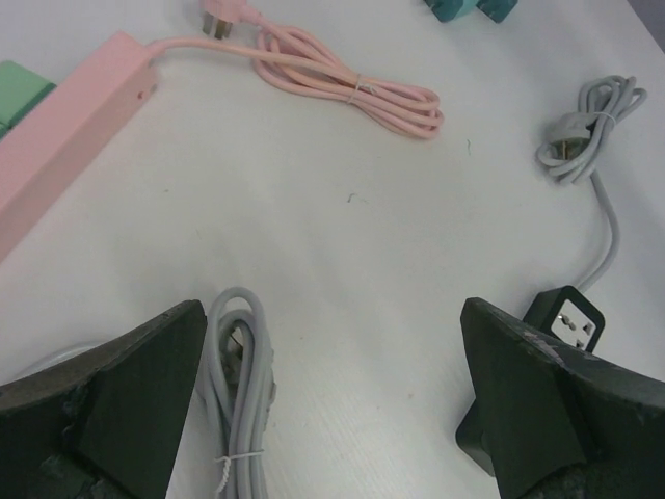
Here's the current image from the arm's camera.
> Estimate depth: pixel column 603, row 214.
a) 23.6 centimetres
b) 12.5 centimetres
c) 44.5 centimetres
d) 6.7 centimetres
c) 44.5 centimetres
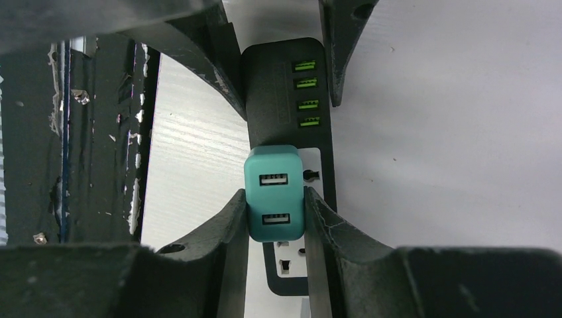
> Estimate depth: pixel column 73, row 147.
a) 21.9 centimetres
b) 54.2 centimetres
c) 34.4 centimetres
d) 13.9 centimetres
a) 21.9 centimetres
